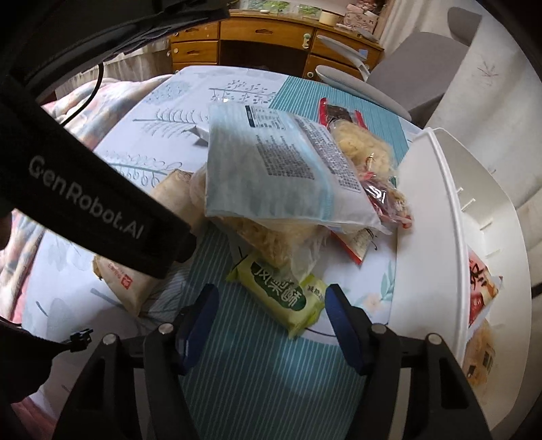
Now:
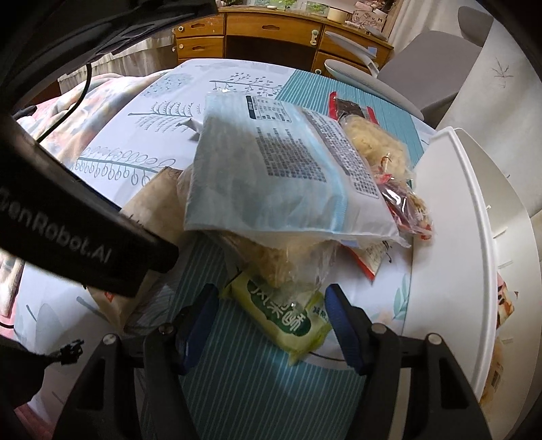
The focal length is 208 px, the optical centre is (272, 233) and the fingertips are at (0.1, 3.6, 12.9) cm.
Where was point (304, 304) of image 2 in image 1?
[299, 282]
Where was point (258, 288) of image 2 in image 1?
[260, 269]
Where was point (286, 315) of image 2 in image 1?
[284, 293]
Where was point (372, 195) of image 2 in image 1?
[355, 190]
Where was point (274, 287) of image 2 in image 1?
[274, 267]
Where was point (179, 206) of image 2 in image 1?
[190, 202]
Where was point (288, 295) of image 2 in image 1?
[286, 274]
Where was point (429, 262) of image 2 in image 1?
[411, 248]
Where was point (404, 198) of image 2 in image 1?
[384, 192]
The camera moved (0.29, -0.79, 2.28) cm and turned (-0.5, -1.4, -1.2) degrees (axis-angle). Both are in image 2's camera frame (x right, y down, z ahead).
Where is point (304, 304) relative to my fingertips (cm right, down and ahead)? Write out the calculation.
Match in image 1: (299, 282)
Lens distortion: too large to triangulate
Depth by eye: about 11.4 cm
Right of the camera: about 1.9 cm
Down from the camera: about 4.1 cm
From the fingertips = (right, down, depth) - fingertips = (1.9, 4.1, 11.4) - (0.1, 3.6, 12.9) = (1.8, 0.5, -1.5) cm
Between the fingers? yes
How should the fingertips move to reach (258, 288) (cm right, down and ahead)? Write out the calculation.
Match in image 1: (260, 269)
Lens distortion: small
Corrected for the turn = (260, 269) rotated by (0.5, 1.4, 1.2) degrees = (264, 267)
Parallax in y = 267 - 288 = -21 px
Pixels from centre = 267 - 233 = 34 px
Depth = (focal length * move down - pixels from centre * move ahead) / parallax = (208 * (-0.79) - 34 * 2.28) / (-21) = (-164.32 - 77.52) / (-21) = -241.84 / (-21) = 11.5 cm
Right of the camera: about -0.8 cm
Down from the camera: about 3.2 cm
From the fingertips = (right, down, depth) - fingertips = (-0.8, 3.2, 11.5) - (0.1, 3.6, 12.9) = (-0.9, -0.4, -1.4) cm
Between the fingers? yes
